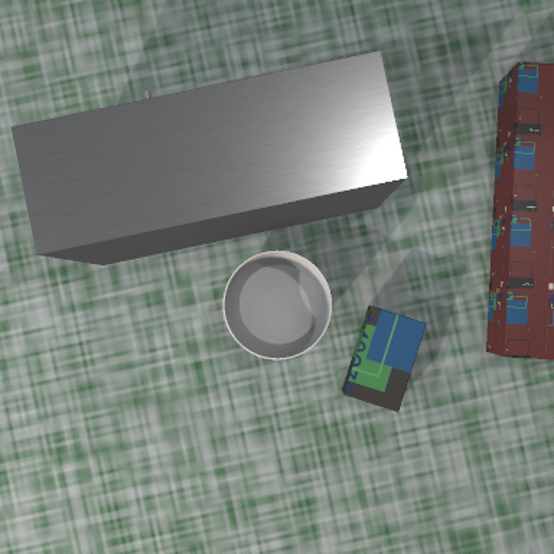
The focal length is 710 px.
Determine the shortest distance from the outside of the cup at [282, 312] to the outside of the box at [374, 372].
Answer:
3.0 centimeters
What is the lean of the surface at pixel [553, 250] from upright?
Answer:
90 degrees
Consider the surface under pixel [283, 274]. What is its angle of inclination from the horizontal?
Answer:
0 degrees
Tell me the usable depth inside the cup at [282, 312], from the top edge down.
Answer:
5.1 centimeters
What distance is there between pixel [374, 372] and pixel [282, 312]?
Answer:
8.5 centimeters
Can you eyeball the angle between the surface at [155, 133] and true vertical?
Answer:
90 degrees
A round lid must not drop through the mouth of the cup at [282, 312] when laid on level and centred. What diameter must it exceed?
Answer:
7.5 centimeters
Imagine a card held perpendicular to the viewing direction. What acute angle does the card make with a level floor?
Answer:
2 degrees
